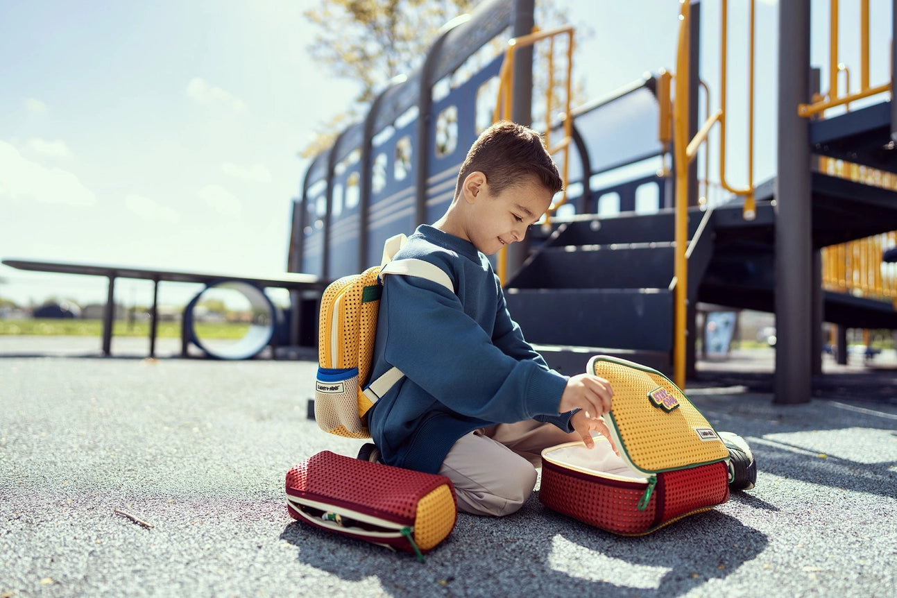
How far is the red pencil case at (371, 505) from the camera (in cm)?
115.5
